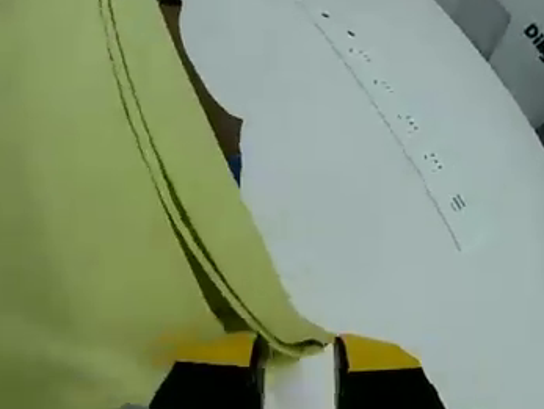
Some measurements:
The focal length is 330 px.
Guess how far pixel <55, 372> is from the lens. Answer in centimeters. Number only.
9.0

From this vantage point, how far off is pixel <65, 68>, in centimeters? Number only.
14.2

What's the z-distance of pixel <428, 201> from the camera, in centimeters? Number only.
23.4

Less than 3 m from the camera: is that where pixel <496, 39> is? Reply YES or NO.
YES.

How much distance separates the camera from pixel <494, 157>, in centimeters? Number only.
35.2

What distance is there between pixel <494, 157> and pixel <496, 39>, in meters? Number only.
1.665

